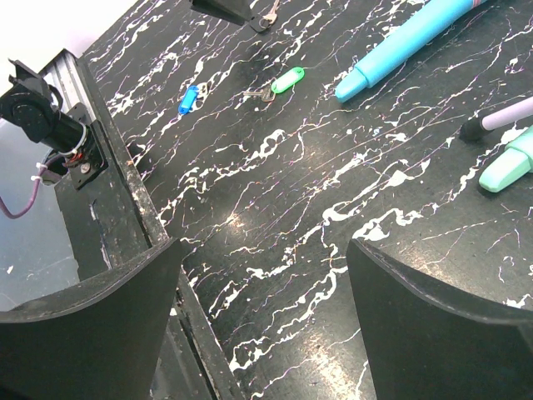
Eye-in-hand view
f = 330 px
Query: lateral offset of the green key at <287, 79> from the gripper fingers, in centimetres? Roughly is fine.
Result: 3cm to the right, more or less.
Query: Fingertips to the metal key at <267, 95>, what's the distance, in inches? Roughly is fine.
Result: Around 13in to the metal key at <267, 95>.
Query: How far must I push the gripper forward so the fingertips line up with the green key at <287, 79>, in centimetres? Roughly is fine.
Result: Approximately 32cm.
